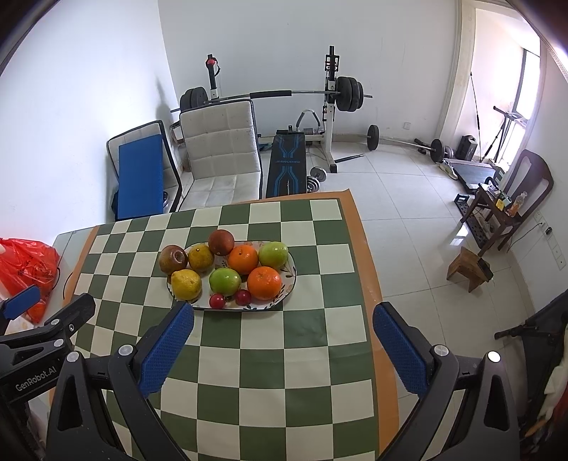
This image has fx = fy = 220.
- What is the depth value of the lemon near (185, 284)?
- 37.5 cm
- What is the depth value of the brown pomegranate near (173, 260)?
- 39.4 cm
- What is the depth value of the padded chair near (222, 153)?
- 107.3 cm
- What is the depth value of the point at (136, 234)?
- 54.1 cm
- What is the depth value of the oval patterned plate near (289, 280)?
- 41.4 cm
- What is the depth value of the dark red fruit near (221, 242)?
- 42.2 cm
